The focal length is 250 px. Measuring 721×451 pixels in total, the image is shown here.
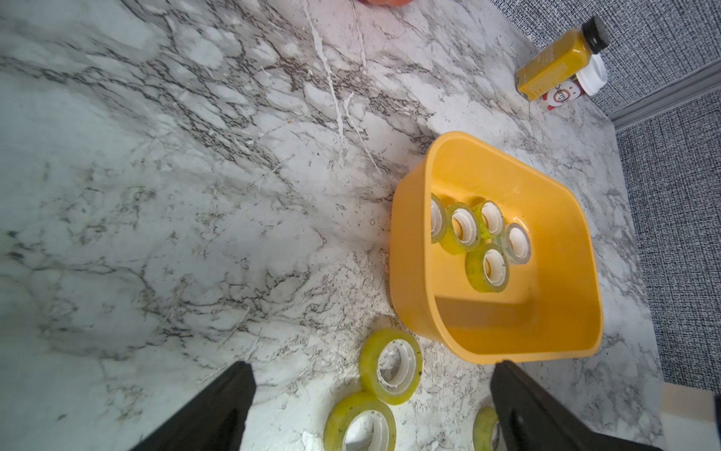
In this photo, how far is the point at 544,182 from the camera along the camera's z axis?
25.6cm

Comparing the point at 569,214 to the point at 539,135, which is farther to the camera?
the point at 539,135

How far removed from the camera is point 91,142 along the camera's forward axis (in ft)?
0.450

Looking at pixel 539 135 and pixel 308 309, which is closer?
pixel 308 309

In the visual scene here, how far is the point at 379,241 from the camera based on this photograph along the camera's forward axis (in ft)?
0.707

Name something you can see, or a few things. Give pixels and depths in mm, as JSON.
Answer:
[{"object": "loose roll", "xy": [368, 363], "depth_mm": 177}]

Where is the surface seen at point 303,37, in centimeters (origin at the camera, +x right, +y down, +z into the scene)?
(-5.5, -15.5, 21.7)

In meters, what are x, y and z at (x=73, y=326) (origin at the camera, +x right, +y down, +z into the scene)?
(-0.142, 0.043, 0.121)

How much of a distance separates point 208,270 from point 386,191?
0.485ft

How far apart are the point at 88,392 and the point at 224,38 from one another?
0.214 meters

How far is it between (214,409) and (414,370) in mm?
148

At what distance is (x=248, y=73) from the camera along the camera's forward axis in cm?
18.7

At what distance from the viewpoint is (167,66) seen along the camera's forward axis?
0.162 meters

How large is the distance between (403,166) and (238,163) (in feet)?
0.474

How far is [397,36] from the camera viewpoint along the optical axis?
0.277m

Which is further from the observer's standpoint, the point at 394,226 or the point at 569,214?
the point at 569,214

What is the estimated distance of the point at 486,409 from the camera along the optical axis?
23.7 centimetres

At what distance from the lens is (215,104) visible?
0.563ft
